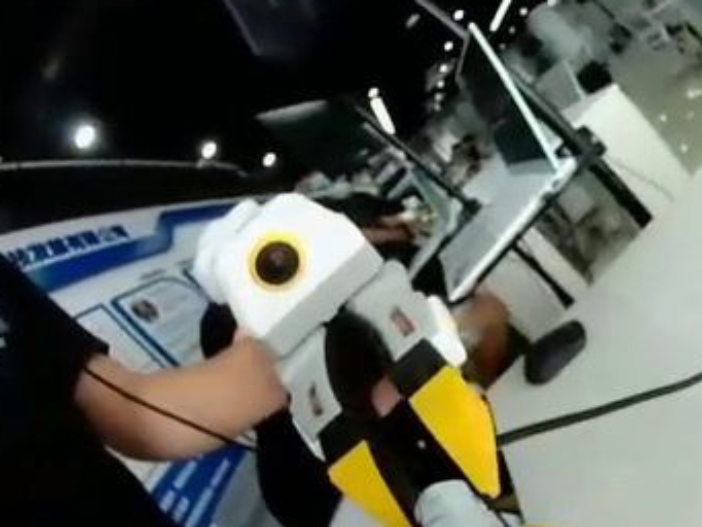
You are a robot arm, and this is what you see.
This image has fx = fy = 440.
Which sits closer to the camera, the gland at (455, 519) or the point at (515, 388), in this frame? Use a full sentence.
Between the gland at (455, 519) and the point at (515, 388), the lens is nearest to the gland at (455, 519).

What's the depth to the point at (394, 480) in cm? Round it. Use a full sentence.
In this image, the depth of the point at (394, 480) is roughly 15 cm.

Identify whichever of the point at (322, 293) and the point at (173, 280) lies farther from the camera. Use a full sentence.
Of the point at (322, 293) and the point at (173, 280), the one sitting further away is the point at (173, 280).

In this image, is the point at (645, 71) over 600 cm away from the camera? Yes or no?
no

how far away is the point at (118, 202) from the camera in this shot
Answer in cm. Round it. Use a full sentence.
The distance from the camera to the point at (118, 202) is 253 cm.

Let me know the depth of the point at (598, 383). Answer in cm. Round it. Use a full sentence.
The z-distance from the camera to the point at (598, 383) is 39 cm.

